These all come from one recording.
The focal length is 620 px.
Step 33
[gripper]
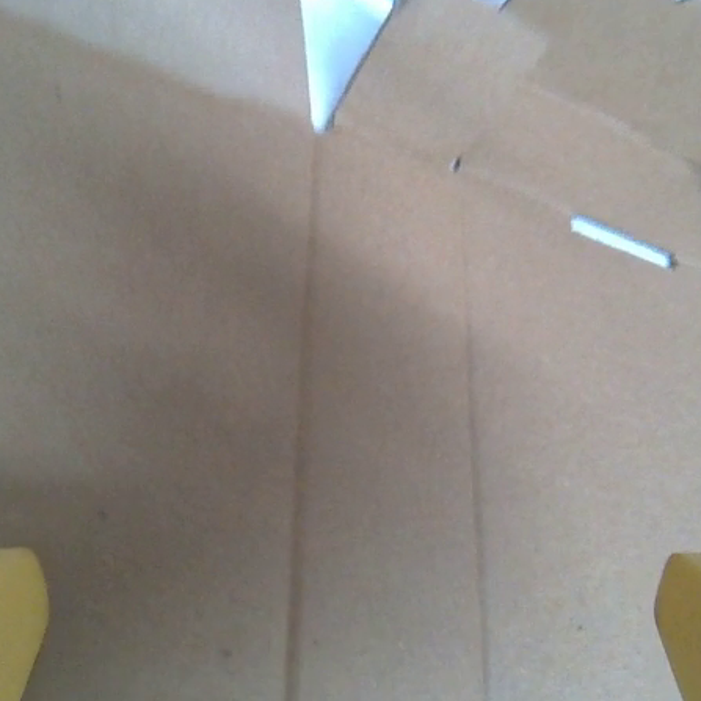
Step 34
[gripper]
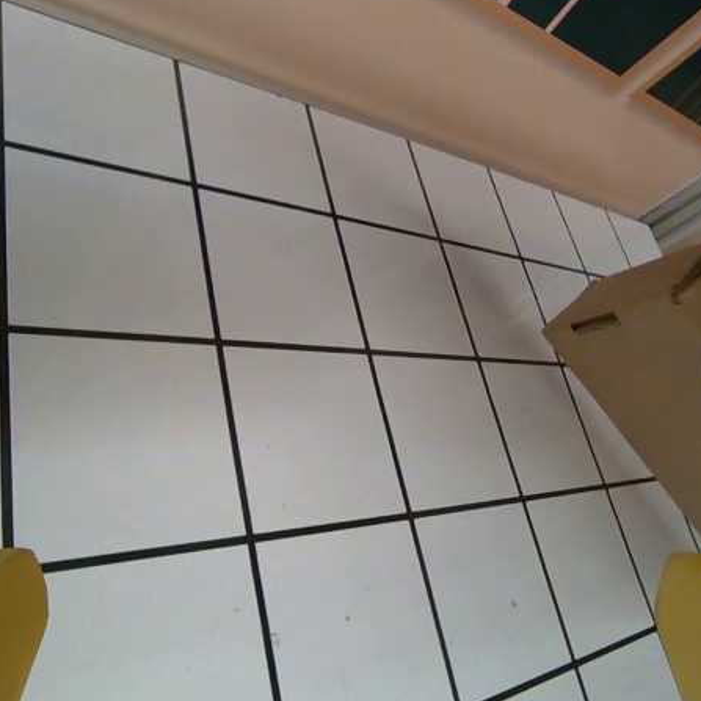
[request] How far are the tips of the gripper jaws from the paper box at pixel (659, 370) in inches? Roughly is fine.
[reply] 9 in.
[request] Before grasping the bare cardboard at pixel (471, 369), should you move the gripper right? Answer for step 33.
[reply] Yep.
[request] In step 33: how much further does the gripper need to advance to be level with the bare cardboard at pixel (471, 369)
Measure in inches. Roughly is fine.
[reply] 4 in.
